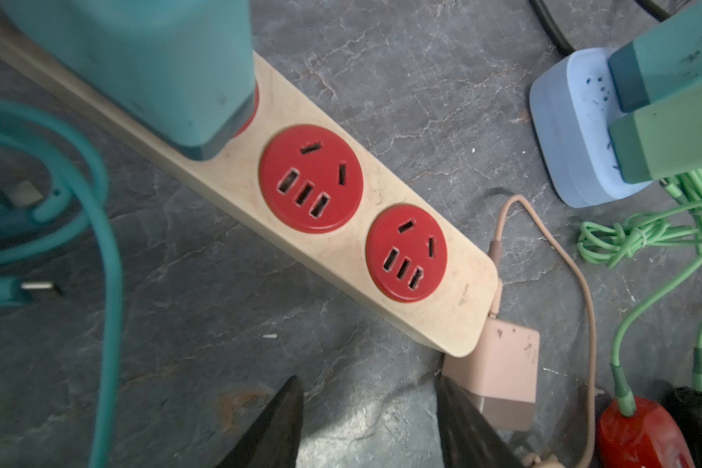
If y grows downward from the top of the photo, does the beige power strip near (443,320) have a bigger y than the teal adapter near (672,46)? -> yes
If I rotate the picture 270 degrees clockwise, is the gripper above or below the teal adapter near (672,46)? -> below
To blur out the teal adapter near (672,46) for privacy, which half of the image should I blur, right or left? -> right
